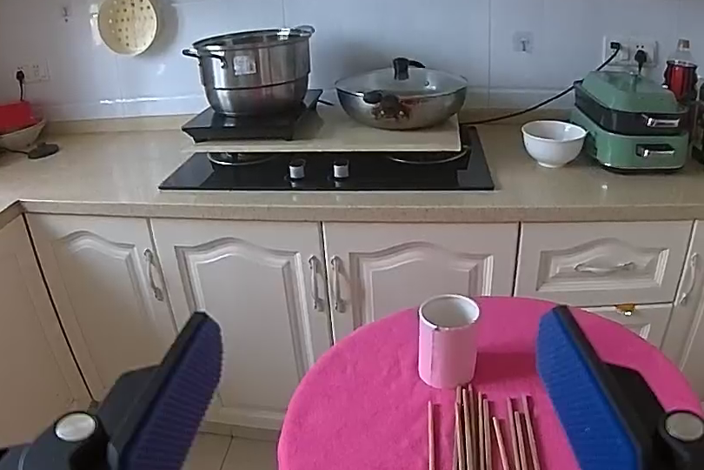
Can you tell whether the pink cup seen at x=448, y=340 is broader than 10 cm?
No

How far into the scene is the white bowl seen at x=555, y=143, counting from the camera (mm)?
The white bowl seen at x=555, y=143 sits about 1167 mm away.

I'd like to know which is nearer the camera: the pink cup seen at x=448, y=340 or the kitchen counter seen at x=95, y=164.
The closer one is the pink cup.

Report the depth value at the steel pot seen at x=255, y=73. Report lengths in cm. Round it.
Roughly 120 cm from the viewpoint.

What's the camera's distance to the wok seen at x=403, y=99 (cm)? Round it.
Looks like 115 cm.

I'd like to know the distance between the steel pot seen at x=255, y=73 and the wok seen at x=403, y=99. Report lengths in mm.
roughly 349 mm

